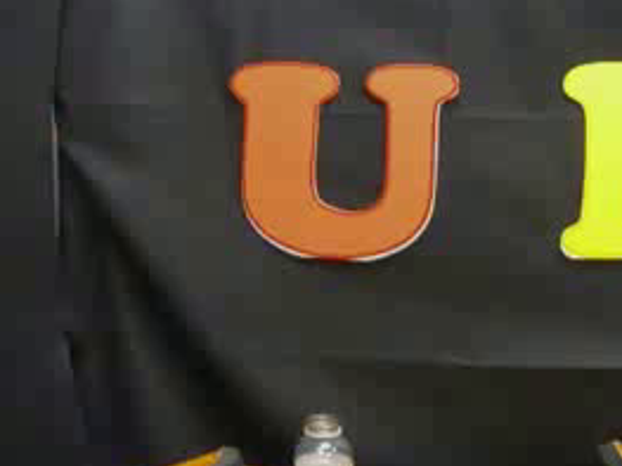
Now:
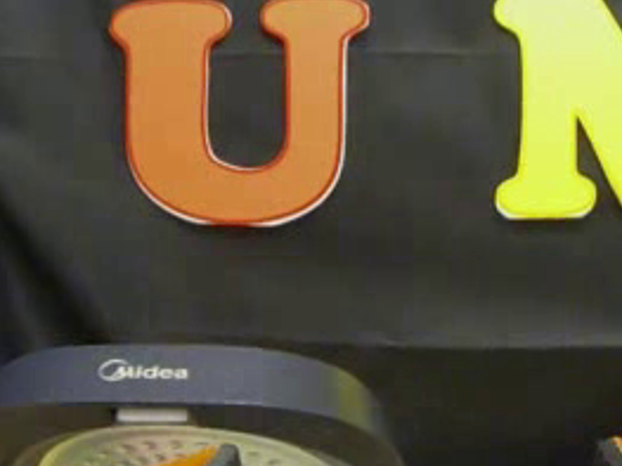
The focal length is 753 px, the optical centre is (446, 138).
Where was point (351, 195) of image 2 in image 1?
[437, 236]
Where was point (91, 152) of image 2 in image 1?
[205, 191]
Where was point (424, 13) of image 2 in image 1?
[504, 84]
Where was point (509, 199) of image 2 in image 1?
[572, 243]
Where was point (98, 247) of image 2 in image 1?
[208, 274]
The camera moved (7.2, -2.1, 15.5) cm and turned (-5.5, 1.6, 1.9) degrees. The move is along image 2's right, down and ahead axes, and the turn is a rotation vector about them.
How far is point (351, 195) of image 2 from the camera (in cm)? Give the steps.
In image 1: (437, 236)
Lens distortion: too large to triangulate
Depth ≈ 86.0 cm
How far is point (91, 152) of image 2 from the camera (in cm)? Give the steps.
In image 1: (205, 191)
Lens distortion: too large to triangulate
Depth ≈ 85.4 cm
